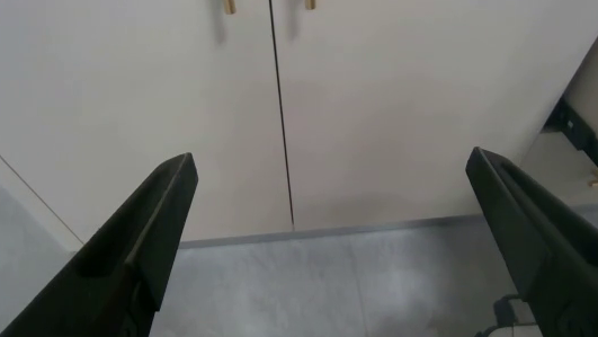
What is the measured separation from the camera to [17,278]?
0.589 meters

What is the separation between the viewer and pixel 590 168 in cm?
65.2

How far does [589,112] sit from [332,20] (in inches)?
15.74

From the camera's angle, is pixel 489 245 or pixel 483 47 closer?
pixel 483 47

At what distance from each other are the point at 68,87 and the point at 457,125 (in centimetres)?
54.0

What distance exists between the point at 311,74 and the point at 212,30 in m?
0.130

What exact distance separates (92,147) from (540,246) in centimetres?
56.5

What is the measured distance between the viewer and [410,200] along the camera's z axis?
692mm

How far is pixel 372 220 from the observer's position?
28.88 inches

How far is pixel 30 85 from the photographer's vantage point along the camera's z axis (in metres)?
0.441

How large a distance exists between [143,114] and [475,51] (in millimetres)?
442

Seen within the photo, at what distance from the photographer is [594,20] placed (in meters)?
0.439

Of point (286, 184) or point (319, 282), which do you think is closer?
point (286, 184)

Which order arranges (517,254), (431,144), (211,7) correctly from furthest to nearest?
1. (431,144)
2. (211,7)
3. (517,254)

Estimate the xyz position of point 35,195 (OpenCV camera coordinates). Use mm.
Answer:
(-428, 44, 589)

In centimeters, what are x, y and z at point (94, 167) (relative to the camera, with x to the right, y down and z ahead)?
(-31.0, -0.2, 55.2)

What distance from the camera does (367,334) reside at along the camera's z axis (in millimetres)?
716

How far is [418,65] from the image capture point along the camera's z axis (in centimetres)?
46.8

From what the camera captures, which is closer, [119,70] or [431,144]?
[119,70]

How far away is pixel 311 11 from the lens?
1.327 feet

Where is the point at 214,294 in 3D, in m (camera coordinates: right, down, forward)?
(-0.185, 0.278, 0.791)

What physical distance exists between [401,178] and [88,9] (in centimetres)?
51.1

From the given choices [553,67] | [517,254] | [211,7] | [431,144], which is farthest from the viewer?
[431,144]
